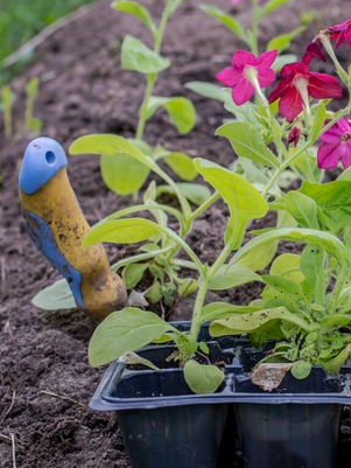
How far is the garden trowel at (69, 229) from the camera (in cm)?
76.7
